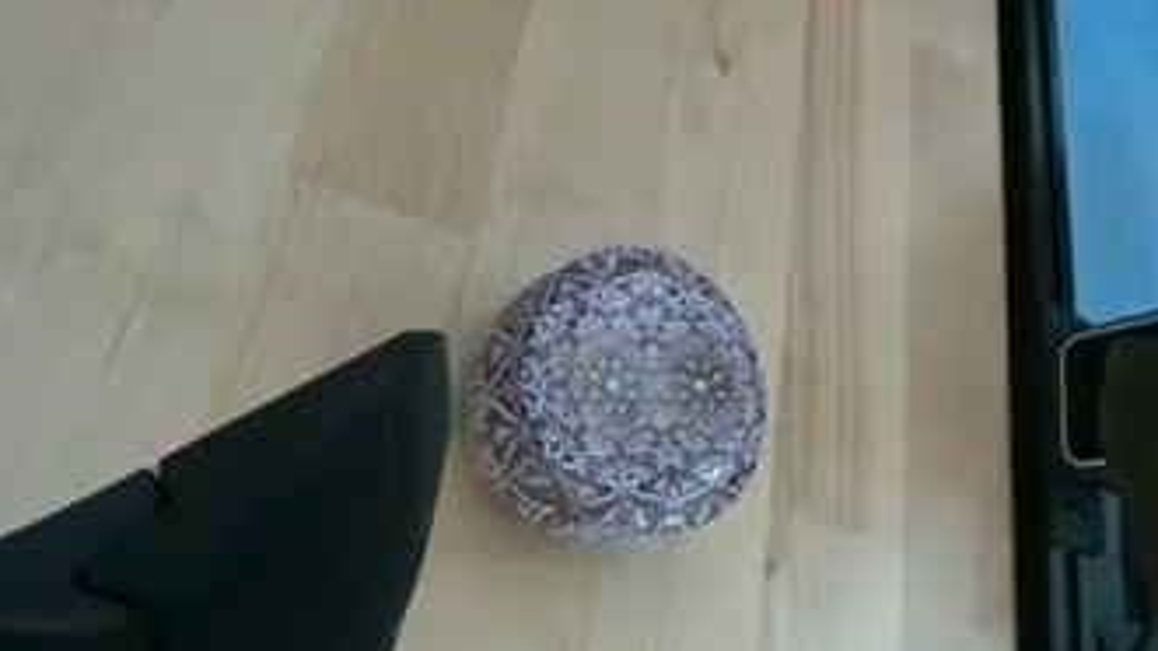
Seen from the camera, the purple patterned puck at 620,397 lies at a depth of 24cm.
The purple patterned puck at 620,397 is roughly 7cm across.
